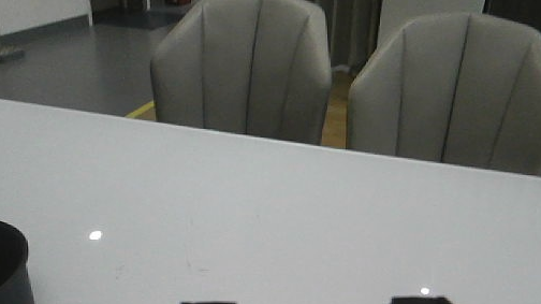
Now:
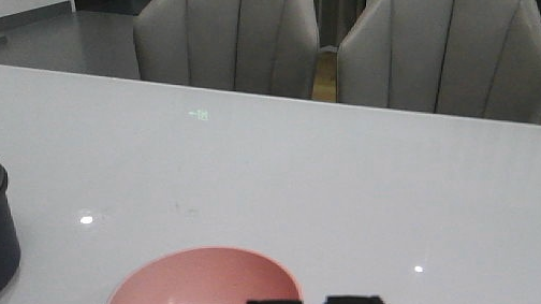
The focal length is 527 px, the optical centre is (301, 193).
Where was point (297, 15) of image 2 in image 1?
[310, 52]
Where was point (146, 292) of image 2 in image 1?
out of view
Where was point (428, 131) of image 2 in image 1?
[436, 183]
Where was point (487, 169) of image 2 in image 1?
[493, 227]
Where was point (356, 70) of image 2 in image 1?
[367, 108]
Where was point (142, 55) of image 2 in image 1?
[158, 87]
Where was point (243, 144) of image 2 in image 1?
[254, 194]
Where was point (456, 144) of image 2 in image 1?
[463, 198]
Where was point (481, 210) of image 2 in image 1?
[486, 274]
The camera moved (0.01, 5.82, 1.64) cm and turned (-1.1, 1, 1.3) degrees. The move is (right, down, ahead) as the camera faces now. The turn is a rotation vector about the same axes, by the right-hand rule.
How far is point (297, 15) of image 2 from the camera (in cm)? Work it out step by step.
In image 1: (310, 52)
Lens distortion: small
Corrected for the turn = (310, 52) rotated by (1.1, -1, -1.3) degrees = (297, 41)
Shift in y = 41 − 15 = 26 px
Pixels from centre = 41 − 193 = -152 px
Depth = (focal length × move down − pixels from centre × move ahead) / shift = (527 × 5.82 − (-152) × 1.64) / 26 = (3067.14 − (-249.28)) / 26 = 3316.42 / 26 = 127.6 cm
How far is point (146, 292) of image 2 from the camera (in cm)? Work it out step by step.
In image 1: out of view, so can't triangulate
Estimated depth ≈ 40.6 cm
